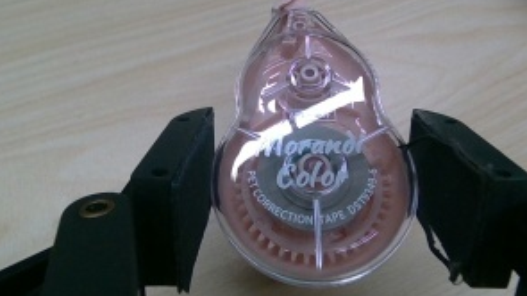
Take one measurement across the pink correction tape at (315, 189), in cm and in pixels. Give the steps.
Actual span ≈ 4.0 cm
Edges: (215, 177), (382, 109)
Apparent span = sqrt((382 - 215)^2 + (177 - 109)^2) = 180 px
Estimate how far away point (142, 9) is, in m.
0.195
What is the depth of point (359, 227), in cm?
7.8
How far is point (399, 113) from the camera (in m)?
0.163
